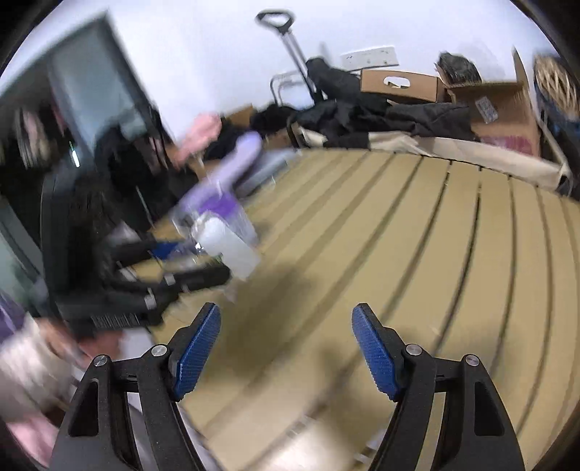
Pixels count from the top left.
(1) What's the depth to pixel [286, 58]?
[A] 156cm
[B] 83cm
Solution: [B] 83cm
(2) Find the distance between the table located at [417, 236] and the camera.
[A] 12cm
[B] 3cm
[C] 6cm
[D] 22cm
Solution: [D] 22cm
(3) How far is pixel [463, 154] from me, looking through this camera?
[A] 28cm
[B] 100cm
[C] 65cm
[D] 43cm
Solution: [A] 28cm
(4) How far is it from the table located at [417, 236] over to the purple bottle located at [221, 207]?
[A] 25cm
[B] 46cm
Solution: [A] 25cm
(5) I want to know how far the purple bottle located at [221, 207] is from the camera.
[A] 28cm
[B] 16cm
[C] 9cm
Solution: [A] 28cm
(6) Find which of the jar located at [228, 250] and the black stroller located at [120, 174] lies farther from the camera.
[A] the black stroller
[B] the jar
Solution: [A] the black stroller
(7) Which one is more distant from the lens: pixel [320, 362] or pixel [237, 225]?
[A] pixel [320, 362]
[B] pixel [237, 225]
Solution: [B] pixel [237, 225]
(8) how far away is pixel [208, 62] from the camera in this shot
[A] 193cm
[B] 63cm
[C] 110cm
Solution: [C] 110cm
